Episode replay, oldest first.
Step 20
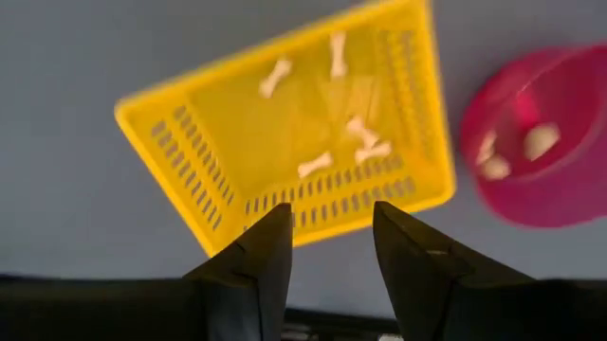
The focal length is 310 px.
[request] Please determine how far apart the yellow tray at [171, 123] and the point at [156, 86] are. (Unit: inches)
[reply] Around 1.4 inches
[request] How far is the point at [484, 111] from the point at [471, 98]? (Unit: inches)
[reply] Around 0.9 inches
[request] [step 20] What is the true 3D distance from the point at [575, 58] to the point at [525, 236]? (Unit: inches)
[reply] Around 5.7 inches
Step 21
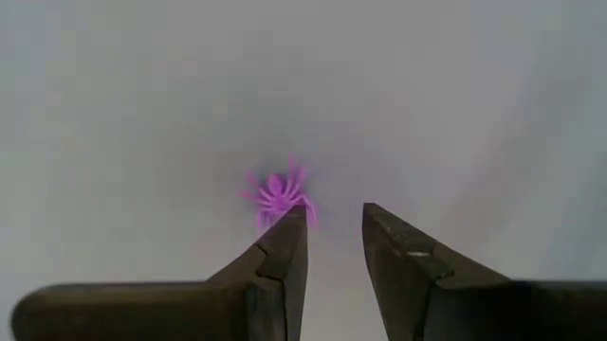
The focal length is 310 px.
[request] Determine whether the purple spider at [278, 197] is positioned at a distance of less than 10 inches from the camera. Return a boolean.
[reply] True
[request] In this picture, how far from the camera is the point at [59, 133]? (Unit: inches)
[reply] Around 4.5 inches
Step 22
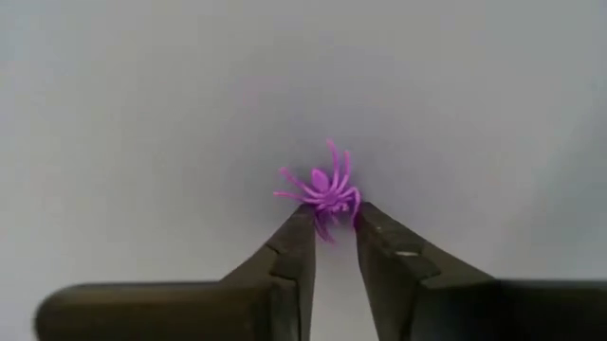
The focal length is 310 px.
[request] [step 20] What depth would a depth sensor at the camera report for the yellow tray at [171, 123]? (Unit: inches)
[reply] Around 7.1 inches
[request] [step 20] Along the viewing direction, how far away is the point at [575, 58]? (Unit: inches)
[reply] Around 7.4 inches
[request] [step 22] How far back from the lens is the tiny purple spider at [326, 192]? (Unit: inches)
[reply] Around 4.1 inches
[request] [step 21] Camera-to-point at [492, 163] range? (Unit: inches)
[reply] Around 5.1 inches
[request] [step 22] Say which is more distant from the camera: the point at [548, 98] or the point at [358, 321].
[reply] The point at [358, 321]
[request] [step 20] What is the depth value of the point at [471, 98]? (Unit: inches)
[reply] Around 8.1 inches
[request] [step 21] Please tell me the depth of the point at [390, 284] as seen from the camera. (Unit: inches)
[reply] Around 3.1 inches
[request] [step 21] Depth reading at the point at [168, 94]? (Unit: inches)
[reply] Around 4.5 inches
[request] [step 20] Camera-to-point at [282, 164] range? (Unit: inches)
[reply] Around 8.8 inches
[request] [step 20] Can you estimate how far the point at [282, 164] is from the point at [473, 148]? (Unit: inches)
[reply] Around 4.9 inches
